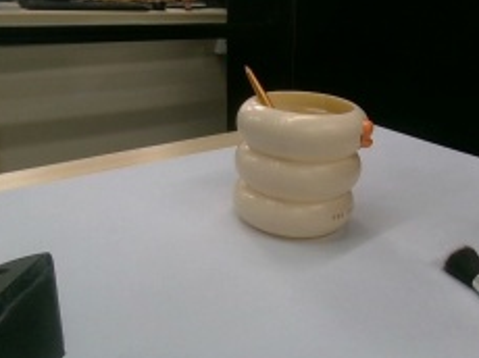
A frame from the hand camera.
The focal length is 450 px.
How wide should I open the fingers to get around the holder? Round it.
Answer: The holder: about 0.10 m.
